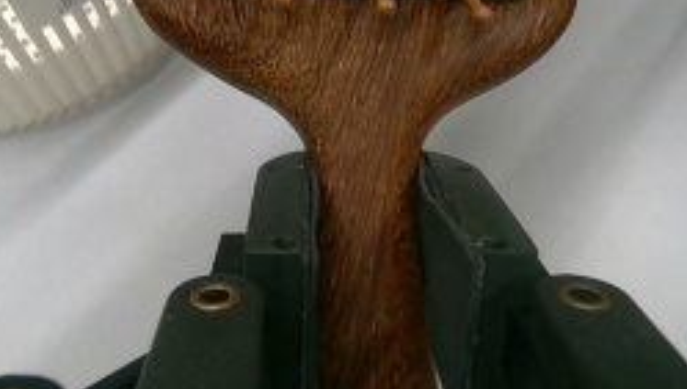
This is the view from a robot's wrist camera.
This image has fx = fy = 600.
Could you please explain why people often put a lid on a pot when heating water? A lid keeps heat and steam in, so the water boils sooner.
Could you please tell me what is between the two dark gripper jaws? A brown wooden handle
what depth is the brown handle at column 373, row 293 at Approx. 0.086 meters
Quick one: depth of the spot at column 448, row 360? Approx. 0.081 meters
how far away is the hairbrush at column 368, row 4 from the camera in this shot Approx. 0.086 meters
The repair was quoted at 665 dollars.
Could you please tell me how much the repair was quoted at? 665 dollars
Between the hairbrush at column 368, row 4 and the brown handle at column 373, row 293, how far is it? Approx. 0.042 meters
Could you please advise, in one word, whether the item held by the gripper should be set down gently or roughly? Gently
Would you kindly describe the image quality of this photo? The photo is somewhat soft and low in resolution, but the main object is easy to make out.
